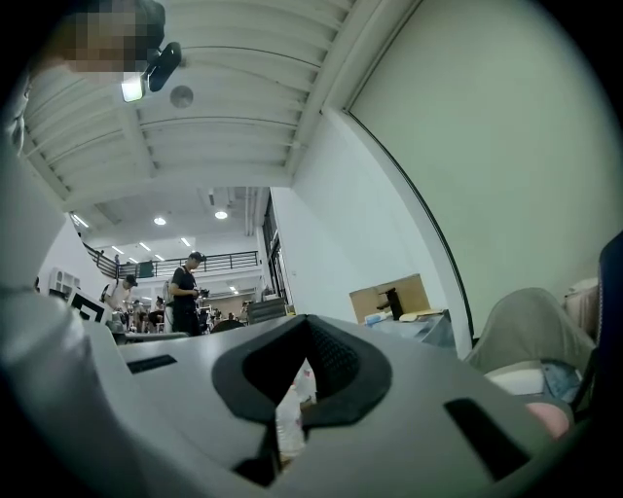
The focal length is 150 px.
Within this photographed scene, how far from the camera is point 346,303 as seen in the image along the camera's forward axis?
123.1 cm

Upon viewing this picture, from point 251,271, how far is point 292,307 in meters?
3.33

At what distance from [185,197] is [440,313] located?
6.09 meters

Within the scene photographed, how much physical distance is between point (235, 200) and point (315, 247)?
4.57 meters

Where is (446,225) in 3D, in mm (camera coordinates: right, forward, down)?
(747, 640, -121)

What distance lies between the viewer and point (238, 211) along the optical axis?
528.7 centimetres

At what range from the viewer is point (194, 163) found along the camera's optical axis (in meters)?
1.49

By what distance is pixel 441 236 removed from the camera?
664 millimetres

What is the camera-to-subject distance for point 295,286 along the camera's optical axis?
2458 mm

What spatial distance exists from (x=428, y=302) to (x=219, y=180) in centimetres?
235.2

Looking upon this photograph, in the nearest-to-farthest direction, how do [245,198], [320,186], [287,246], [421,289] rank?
[421,289]
[320,186]
[287,246]
[245,198]

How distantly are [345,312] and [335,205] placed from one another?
3.166 feet

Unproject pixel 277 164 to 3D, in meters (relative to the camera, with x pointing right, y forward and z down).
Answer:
(-0.491, 2.010, -1.230)

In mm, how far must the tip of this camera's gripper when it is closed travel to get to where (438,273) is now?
739

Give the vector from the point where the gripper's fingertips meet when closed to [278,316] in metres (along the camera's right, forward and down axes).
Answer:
(-0.387, 1.592, 0.808)

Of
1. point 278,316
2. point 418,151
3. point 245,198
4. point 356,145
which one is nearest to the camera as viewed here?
point 418,151

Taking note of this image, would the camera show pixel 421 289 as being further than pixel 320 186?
No

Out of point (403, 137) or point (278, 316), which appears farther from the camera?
point (278, 316)

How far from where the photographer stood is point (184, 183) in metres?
1.46

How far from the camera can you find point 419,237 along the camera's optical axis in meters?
0.62

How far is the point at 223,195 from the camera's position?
4.50 metres

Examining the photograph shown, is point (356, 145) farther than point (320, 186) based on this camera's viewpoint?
No

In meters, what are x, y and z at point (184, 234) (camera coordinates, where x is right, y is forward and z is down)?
(-5.208, 4.981, -0.500)

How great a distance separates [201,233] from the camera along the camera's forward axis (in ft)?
17.14

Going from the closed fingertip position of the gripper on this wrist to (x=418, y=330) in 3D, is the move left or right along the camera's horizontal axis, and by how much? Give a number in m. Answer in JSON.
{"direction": "right", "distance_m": 0.474}

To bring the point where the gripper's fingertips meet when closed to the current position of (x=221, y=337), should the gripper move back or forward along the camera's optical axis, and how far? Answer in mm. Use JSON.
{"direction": "back", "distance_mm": 38}

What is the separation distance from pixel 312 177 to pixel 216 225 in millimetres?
5379
